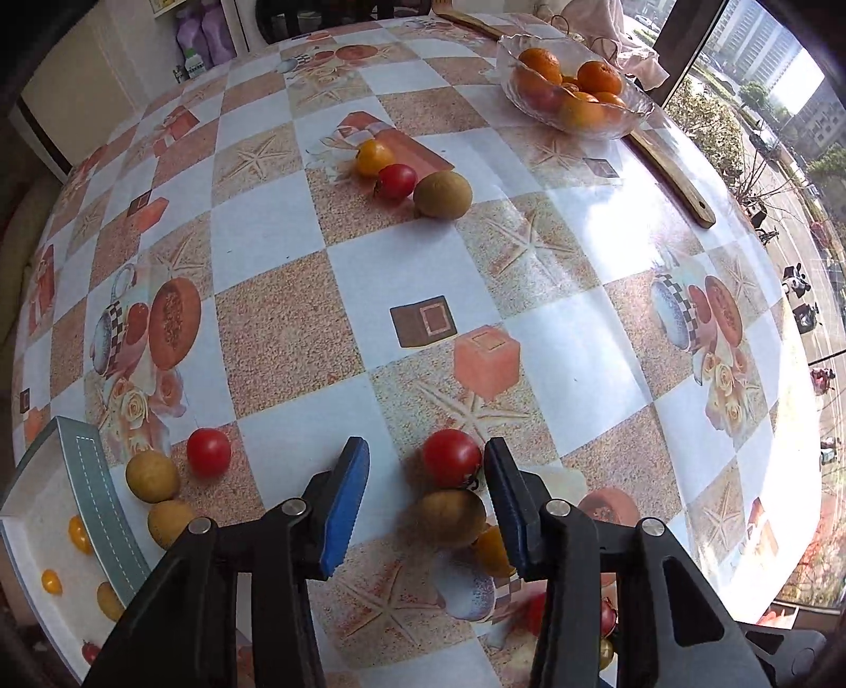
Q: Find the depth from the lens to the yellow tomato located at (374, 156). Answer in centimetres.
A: around 14.4 cm
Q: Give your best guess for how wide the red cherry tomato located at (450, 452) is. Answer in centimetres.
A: around 2.0 cm
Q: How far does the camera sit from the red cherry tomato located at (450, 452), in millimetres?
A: around 112 mm
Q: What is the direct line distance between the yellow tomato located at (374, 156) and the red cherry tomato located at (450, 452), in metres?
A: around 0.146 m
